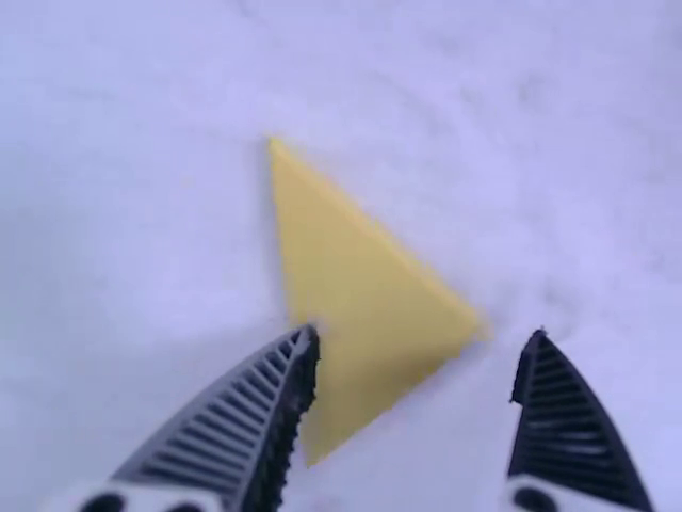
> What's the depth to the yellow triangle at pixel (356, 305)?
Its depth is about 12.0 cm.
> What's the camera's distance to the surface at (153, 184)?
Maybe 11.4 cm.
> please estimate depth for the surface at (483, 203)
It's about 12.2 cm away.
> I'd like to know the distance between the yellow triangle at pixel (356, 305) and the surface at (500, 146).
5.2 cm
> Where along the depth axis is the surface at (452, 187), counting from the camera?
The camera is 12.0 cm from the surface at (452, 187).
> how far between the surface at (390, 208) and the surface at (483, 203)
Around 2.4 cm, point to point.
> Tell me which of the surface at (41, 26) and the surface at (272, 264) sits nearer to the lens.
The closer one is the surface at (41, 26).
